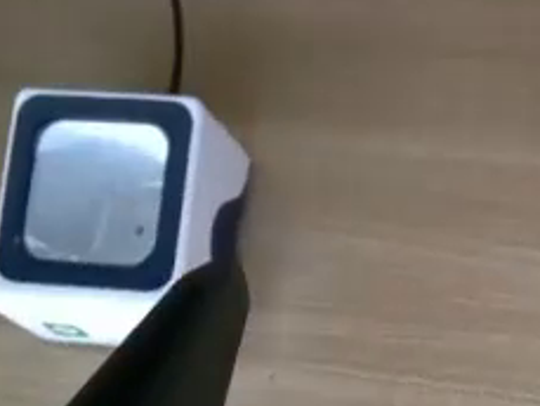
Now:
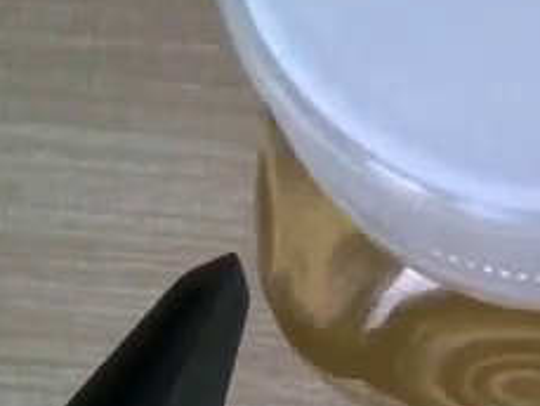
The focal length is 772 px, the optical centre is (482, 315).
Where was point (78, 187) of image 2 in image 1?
out of view
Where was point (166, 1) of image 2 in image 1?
out of view
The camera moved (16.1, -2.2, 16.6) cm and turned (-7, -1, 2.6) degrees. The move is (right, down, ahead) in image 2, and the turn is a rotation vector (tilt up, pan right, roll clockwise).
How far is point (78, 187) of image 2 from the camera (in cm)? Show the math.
In image 1: out of view, so can't triangulate
Depth ≈ 23.5 cm
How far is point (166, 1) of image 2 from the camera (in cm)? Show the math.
In image 1: out of view, so can't triangulate
Depth ≈ 24.3 cm
